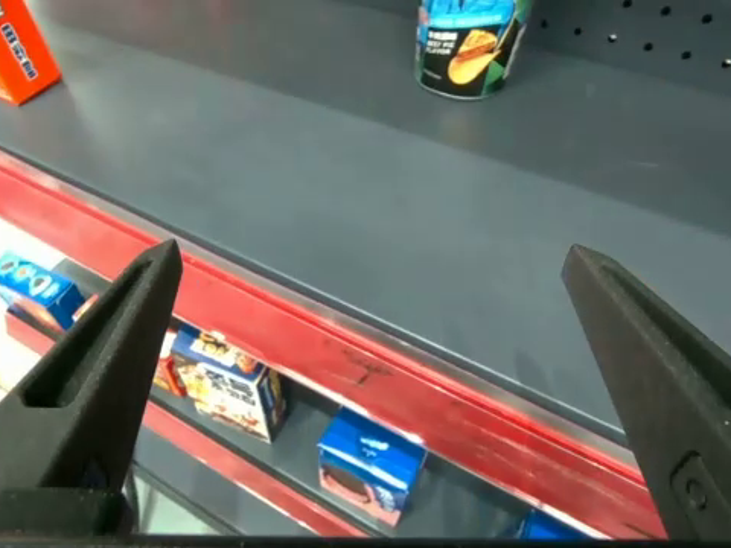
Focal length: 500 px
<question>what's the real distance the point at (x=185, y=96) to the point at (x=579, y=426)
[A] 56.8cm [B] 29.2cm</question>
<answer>B</answer>
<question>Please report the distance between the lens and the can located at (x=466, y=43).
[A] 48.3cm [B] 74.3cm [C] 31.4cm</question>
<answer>C</answer>
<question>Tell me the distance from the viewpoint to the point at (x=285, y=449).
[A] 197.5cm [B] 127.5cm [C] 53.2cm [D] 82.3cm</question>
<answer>C</answer>
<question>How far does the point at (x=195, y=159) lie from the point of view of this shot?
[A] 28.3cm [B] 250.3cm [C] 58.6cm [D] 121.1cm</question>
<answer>A</answer>
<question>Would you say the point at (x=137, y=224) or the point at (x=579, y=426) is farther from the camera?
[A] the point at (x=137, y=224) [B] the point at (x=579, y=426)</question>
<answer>A</answer>
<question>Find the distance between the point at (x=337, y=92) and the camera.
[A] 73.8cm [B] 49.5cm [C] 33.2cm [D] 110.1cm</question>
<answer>C</answer>
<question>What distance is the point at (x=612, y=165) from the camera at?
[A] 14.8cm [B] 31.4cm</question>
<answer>B</answer>
